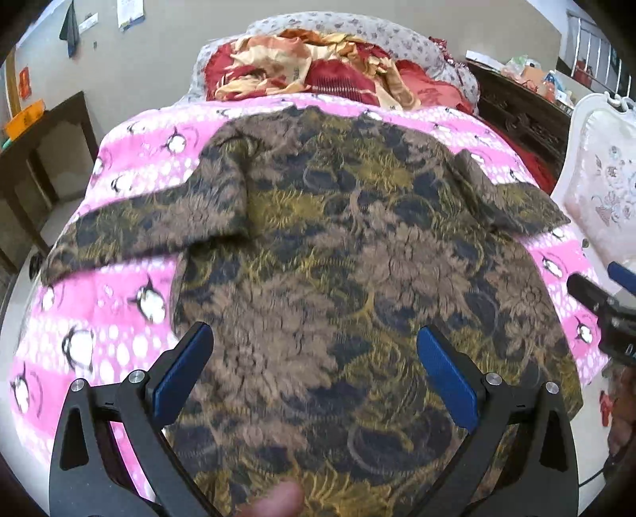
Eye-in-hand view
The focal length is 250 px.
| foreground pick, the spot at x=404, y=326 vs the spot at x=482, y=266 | spot at x=404, y=326 |
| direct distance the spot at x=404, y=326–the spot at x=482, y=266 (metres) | 0.144 |
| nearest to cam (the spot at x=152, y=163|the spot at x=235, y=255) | spot at x=235, y=255 |
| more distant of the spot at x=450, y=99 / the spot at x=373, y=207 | spot at x=450, y=99 |
